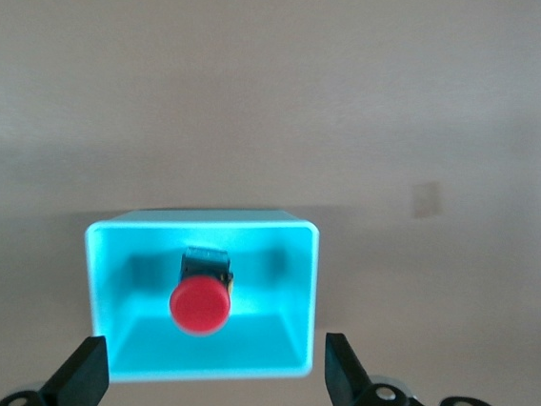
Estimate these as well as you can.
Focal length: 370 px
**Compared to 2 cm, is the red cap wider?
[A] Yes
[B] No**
A

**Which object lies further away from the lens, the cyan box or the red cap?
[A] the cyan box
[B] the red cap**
A

